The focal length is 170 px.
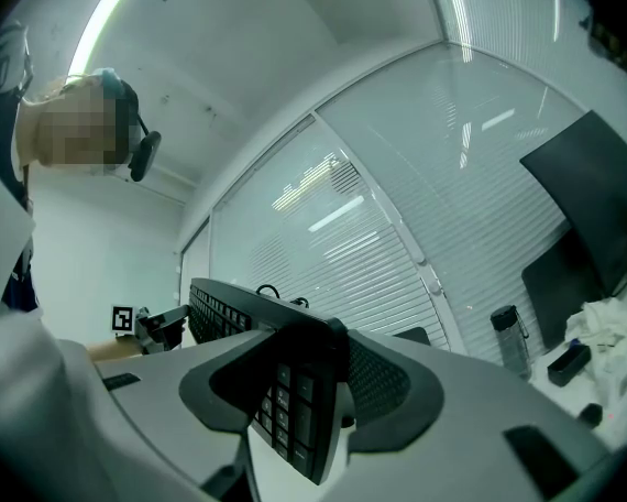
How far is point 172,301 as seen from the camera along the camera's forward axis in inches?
58.82

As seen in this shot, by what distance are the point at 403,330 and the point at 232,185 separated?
4.173 feet

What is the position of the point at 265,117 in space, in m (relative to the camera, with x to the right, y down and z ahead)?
(-0.394, -1.106, 1.118)

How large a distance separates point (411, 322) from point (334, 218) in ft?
1.390

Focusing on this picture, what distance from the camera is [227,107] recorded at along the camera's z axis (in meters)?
1.402

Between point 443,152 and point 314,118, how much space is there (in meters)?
0.733

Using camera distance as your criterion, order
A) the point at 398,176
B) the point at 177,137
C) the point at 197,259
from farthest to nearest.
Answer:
the point at 177,137 → the point at 197,259 → the point at 398,176

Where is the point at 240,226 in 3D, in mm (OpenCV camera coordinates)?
(-428, -144, 918)

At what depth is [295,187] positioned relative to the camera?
0.751 metres

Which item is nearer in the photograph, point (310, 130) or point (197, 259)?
point (310, 130)

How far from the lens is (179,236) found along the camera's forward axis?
1.557 m

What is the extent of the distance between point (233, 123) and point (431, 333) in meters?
2.385

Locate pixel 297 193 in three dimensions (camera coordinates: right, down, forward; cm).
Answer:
(-7.3, -26.5, 73.4)

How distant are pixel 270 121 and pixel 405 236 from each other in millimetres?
1262

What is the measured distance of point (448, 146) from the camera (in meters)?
0.429

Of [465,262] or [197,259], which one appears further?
[197,259]

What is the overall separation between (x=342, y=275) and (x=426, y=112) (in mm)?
746

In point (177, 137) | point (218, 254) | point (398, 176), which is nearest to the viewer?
point (398, 176)

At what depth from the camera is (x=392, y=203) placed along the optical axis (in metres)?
0.502

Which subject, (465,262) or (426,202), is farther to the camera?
(426,202)

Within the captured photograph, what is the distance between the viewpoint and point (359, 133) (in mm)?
626

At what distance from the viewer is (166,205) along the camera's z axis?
1788 mm

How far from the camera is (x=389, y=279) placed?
465 mm
